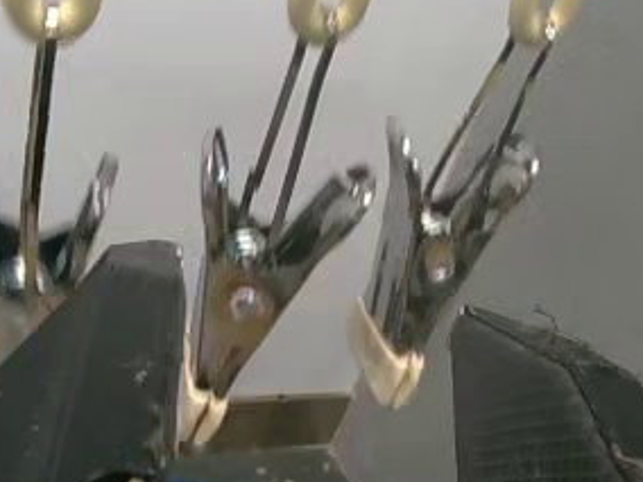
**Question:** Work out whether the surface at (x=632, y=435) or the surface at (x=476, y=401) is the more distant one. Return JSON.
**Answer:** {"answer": "surface at (x=476, y=401)"}

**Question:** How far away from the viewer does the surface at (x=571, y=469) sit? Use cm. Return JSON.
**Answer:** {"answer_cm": 7.6}

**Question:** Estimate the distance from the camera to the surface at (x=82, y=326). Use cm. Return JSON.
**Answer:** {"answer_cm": 7.8}

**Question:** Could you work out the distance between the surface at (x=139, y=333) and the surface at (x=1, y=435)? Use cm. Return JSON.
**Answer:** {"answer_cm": 1.6}

